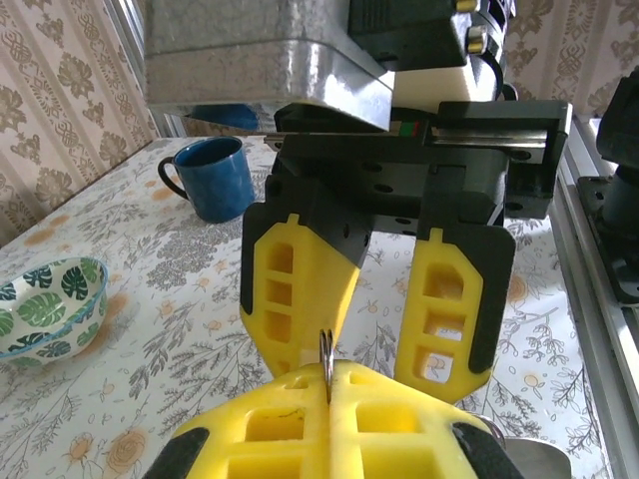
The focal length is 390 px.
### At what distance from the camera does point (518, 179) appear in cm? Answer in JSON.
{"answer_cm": 12.7}

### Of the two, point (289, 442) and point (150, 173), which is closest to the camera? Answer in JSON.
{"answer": "point (289, 442)"}

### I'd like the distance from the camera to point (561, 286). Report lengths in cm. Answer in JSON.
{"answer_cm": 34.3}

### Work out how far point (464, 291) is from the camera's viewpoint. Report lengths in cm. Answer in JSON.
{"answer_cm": 10.5}

